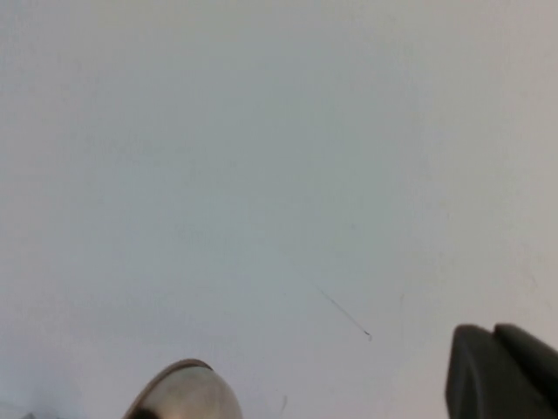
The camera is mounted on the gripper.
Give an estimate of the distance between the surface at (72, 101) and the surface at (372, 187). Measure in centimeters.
34.3 centimeters
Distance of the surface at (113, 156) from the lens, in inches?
23.6 inches
